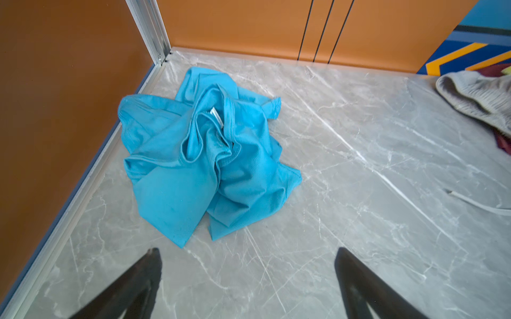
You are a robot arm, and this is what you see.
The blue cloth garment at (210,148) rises 9.4 cm from the table.
